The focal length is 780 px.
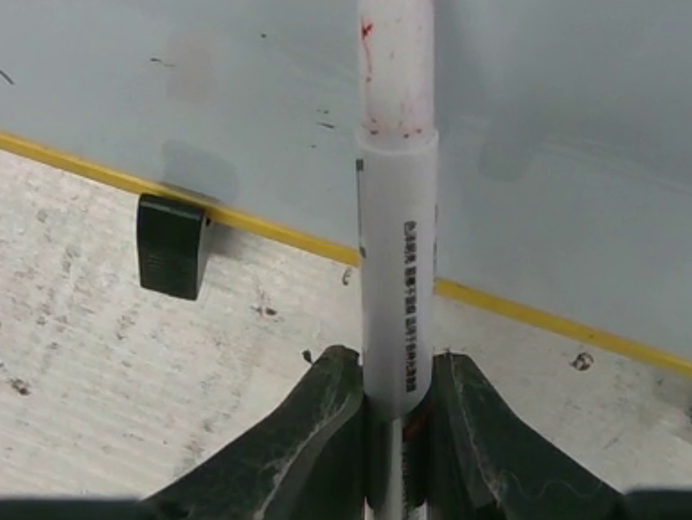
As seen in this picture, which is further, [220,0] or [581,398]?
[581,398]

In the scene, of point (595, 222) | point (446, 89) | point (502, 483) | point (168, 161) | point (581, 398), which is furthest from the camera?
point (581, 398)

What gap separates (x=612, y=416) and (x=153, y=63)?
14.5 cm

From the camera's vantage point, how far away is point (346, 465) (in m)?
0.096

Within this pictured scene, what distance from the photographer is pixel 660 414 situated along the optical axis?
0.654ft

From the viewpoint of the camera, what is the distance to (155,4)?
0.111 metres

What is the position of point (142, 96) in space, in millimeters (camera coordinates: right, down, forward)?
(-33, -27, 134)

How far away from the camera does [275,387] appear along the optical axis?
0.675ft

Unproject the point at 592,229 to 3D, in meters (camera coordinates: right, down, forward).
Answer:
(0.041, -0.005, 0.127)

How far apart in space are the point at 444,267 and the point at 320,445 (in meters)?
0.069

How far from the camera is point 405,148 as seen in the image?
0.093 metres

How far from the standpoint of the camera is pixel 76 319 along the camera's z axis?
20.5 cm

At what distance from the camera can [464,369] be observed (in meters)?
0.124

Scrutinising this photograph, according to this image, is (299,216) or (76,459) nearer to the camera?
(299,216)

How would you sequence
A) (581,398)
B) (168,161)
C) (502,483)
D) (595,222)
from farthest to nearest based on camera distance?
(581,398) → (168,161) → (595,222) → (502,483)

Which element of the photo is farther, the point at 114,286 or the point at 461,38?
the point at 114,286

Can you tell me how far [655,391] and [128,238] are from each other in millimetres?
140

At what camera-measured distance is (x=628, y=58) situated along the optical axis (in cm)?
9.0

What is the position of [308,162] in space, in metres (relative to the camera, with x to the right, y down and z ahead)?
(-0.006, -0.017, 0.137)

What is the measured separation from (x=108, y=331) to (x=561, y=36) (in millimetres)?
151

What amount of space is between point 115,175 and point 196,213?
0.061 ft

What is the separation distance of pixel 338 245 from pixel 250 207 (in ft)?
0.063

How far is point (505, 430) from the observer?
0.315 feet
